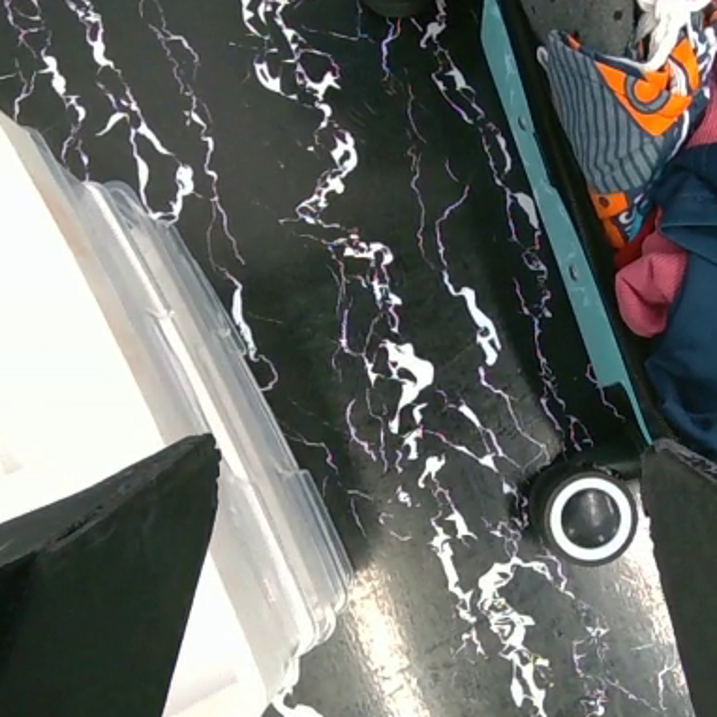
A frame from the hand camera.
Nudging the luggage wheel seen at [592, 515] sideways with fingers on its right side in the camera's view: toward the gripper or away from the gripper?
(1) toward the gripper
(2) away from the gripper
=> (1)
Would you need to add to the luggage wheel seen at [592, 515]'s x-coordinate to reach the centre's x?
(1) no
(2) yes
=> (1)
